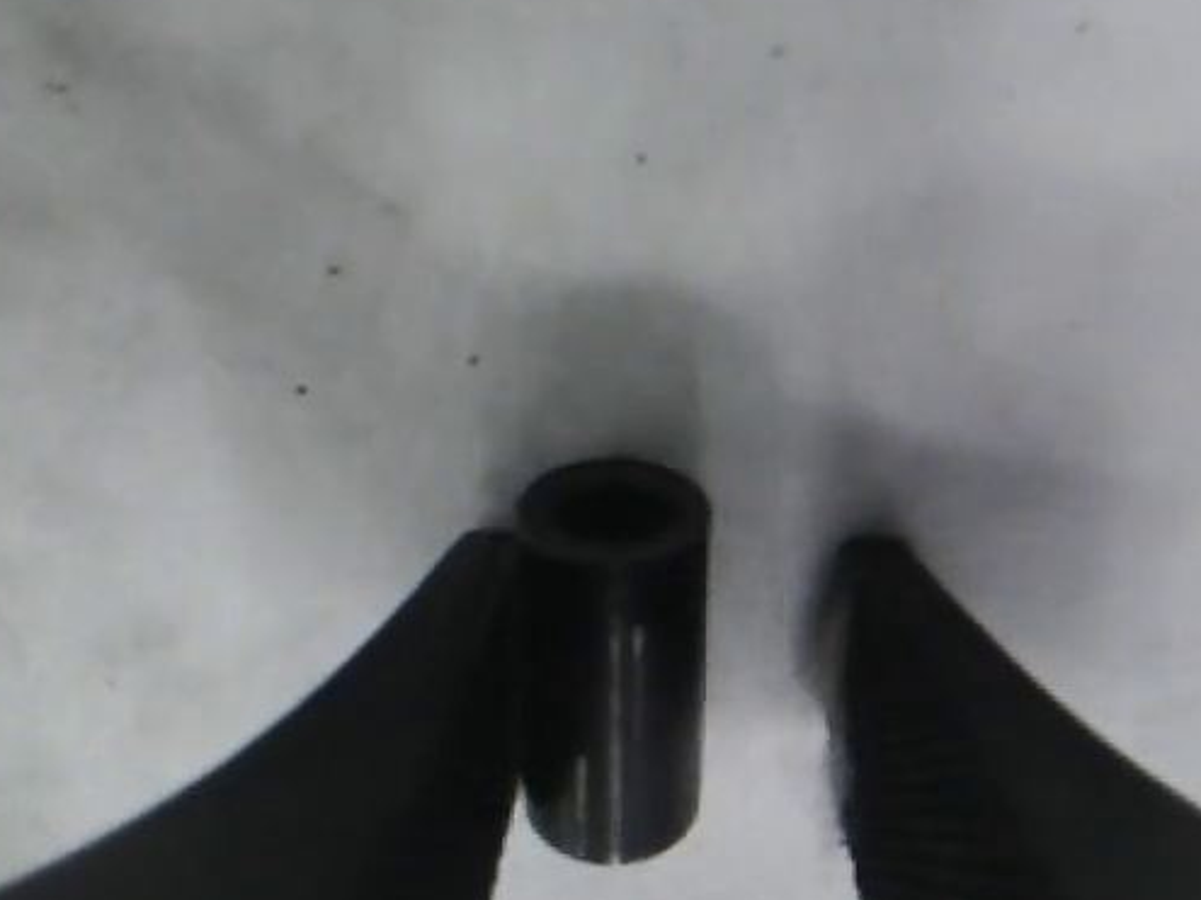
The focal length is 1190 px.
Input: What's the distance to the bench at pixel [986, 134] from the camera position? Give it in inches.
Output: approximately 3.6 in
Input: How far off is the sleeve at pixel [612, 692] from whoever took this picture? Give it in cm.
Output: approximately 9.5 cm
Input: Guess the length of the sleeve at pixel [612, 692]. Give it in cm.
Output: approximately 3.3 cm
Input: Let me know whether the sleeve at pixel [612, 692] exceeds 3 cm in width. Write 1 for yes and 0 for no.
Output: 0
